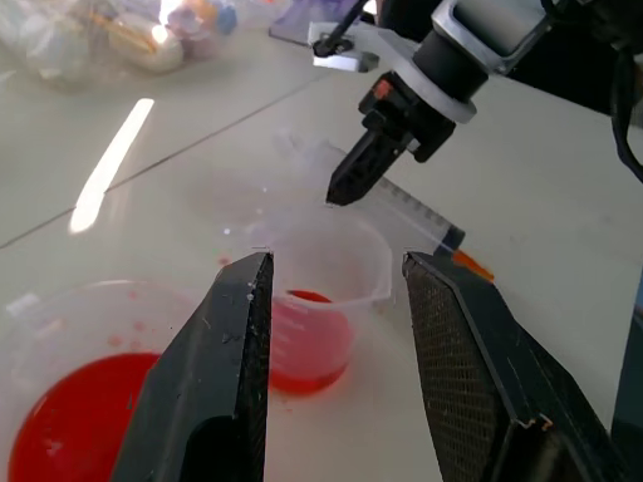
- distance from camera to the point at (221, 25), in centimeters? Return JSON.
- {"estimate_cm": 55.4}
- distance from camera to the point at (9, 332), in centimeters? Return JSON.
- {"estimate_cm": 18.5}
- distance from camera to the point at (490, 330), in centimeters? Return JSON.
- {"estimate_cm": 7.0}
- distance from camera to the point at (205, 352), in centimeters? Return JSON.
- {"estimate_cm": 6.5}
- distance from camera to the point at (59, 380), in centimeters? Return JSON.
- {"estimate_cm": 20.8}
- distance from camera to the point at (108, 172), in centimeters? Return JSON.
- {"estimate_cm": 39.9}
